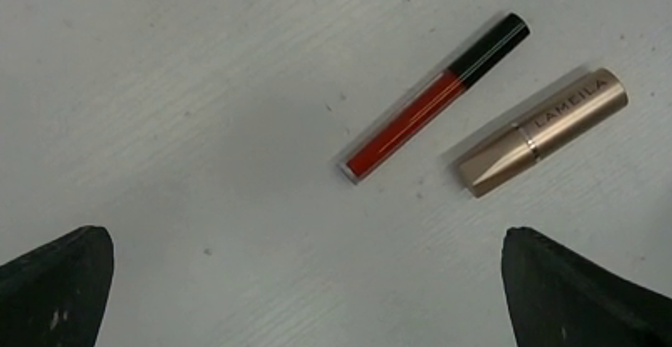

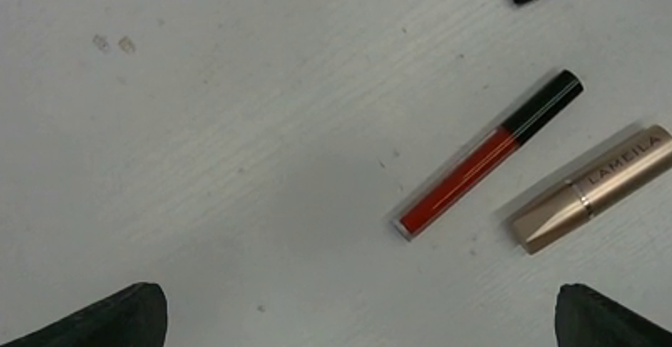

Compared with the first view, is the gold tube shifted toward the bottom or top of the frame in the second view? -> Bottom.
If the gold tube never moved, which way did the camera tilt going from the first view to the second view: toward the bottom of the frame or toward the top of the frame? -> Toward the top of the frame.
